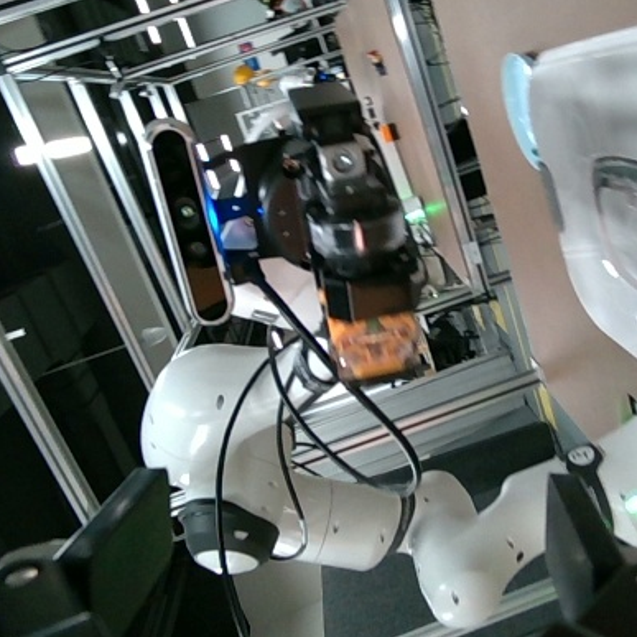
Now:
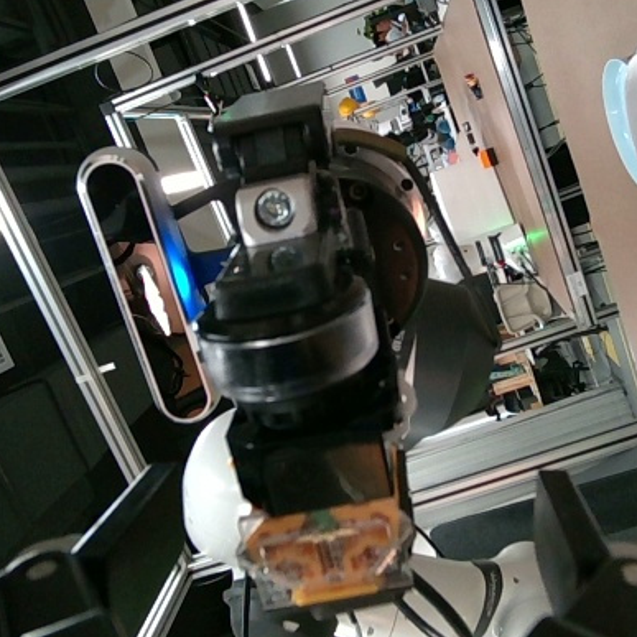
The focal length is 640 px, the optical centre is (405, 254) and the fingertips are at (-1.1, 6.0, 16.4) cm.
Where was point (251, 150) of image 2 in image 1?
[320, 125]
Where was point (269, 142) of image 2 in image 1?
[331, 121]
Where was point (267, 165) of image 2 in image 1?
[331, 135]
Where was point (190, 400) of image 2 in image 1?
[214, 308]
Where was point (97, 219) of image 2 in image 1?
[158, 174]
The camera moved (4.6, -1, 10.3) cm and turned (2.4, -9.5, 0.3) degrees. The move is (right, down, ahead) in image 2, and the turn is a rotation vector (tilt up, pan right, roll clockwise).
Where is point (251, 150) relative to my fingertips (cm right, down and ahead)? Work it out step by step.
In image 1: (320, 125)
Lens distortion: small
Corrected for the turn = (320, 125) rotated by (-2.4, 9.5, -0.3) degrees = (426, 154)
Parallax in x = 426 - 251 = 175 px
Pixels from centre = 426 - 405 = 21 px
Depth = (focal length * move right - pixels from centre * move ahead) / parallax = (640 * 4.6 - 21 * 10.3) / 175 = (2944 - 216.3) / 175 = 2727.7 / 175 = 15.6 cm
Right of the camera = (x - centre x) * depth / focal length = (251 - 405) * 15.6 / 640 = -3.8 cm
Down from the camera = (y - centre y) * depth / focal length = (150 - 254) * 15.6 / 640 = -2.5 cm
From the fingertips = (right, down, depth) - fingertips = (-3.8, -2.5, 15.6) - (-1.1, 6.0, 16.4) = (-2.7, -8.5, -0.8) cm
Would the fingertips close on that exact spot? no
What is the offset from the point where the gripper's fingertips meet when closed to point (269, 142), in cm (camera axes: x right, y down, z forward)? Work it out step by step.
In image 1: (331, 121)
Lens distortion: small
Corrected for the turn = (331, 121) rotated by (-2.4, 9.5, -0.3) degrees = (437, 150)
Parallax in x = 437 - 269 = 168 px
Pixels from centre = 437 - 405 = 32 px
Depth = (focal length * move right - pixels from centre * move ahead) / parallax = (640 * 4.6 - 32 * 10.3) / 168 = (2944 - 329.6) / 168 = 2614.4 / 168 = 15.6 cm
Right of the camera = (x - centre x) * depth / focal length = (269 - 405) * 15.6 / 640 = -3.3 cm
Down from the camera = (y - centre y) * depth / focal length = (142 - 254) * 15.6 / 640 = -2.7 cm
From the fingertips = (right, down, depth) - fingertips = (-3.3, -2.7, 15.6) - (-1.1, 6.0, 16.4) = (-2.2, -8.7, -0.8) cm
Would the fingertips close on that exact spot? no
